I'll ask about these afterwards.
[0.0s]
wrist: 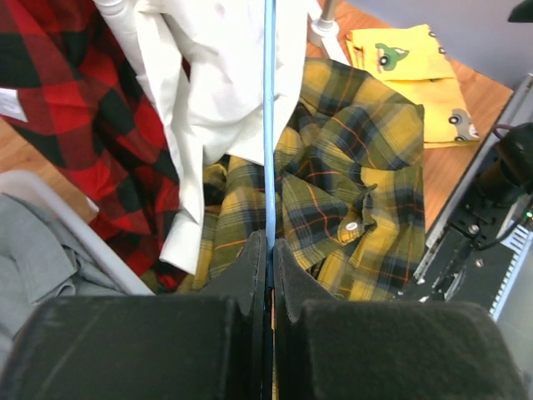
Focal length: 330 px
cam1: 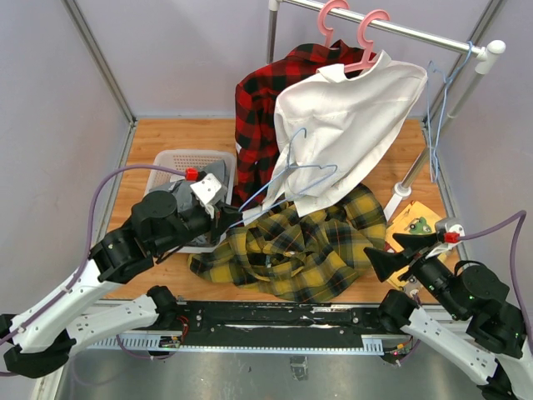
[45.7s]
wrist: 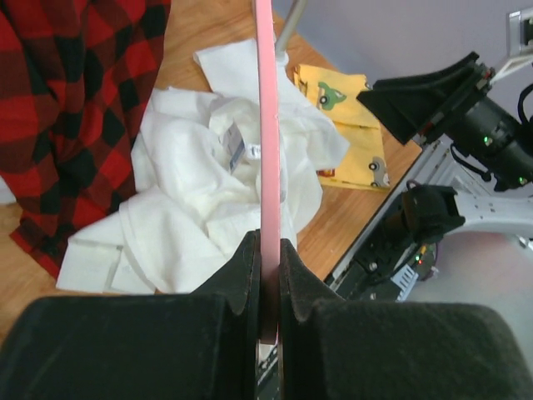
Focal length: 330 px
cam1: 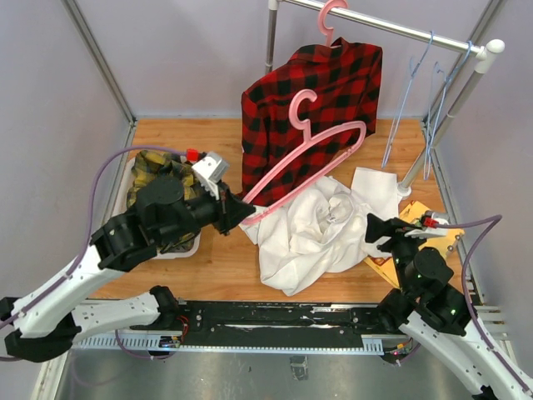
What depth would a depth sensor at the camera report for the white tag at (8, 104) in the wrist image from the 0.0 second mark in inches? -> 9.3 in
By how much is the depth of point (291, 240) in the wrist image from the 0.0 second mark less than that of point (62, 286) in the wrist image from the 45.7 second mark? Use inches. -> 2.1 in
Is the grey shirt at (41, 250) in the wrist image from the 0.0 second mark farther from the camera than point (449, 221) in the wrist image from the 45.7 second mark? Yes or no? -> no
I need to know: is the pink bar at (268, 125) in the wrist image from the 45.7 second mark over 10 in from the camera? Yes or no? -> no
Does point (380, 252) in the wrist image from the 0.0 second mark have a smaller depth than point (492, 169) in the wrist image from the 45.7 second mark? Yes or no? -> no
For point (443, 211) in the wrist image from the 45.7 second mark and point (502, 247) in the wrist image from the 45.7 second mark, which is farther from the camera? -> point (502, 247) in the wrist image from the 45.7 second mark
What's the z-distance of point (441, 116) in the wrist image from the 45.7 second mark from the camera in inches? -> 13.5 in
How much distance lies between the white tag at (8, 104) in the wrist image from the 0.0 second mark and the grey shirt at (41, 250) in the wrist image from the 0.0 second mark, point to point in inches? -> 6.8 in
